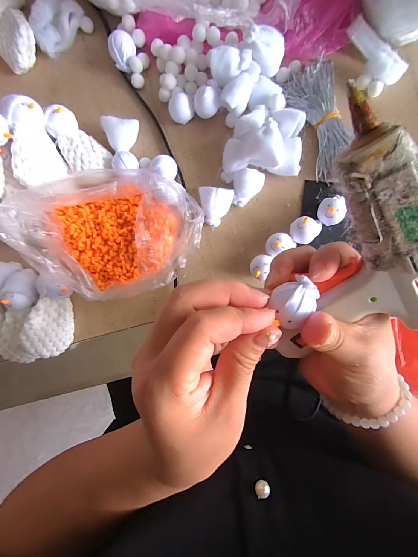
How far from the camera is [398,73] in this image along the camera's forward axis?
0.244 metres

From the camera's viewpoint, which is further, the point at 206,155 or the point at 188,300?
the point at 206,155

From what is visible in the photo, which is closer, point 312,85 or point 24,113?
point 24,113

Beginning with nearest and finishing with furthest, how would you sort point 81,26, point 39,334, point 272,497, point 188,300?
point 188,300 → point 272,497 → point 39,334 → point 81,26

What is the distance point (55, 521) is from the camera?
0.170 meters

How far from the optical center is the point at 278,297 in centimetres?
14.1

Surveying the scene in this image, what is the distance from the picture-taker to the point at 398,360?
0.740m

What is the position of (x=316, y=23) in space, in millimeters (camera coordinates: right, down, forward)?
(104, -246, 245)

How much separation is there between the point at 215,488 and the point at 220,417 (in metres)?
0.088

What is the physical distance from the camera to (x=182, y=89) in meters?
0.259

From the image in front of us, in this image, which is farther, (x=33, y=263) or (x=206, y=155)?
(x=206, y=155)

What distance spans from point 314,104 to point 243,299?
0.226 metres

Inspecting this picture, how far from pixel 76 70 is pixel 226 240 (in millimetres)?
249

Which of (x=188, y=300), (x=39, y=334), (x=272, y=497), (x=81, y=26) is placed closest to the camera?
(x=188, y=300)

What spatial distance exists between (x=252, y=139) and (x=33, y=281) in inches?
9.64

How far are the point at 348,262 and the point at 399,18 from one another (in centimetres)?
24.9

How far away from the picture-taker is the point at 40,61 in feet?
0.900

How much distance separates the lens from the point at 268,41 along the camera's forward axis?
22.2cm

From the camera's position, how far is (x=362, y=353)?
0.146 meters

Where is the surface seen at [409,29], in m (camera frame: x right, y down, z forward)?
(0.180, -0.224, 0.228)

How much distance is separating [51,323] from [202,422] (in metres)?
0.199

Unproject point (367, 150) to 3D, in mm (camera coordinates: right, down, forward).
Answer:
(68, -55, 109)

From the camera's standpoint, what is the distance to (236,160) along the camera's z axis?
0.806 feet
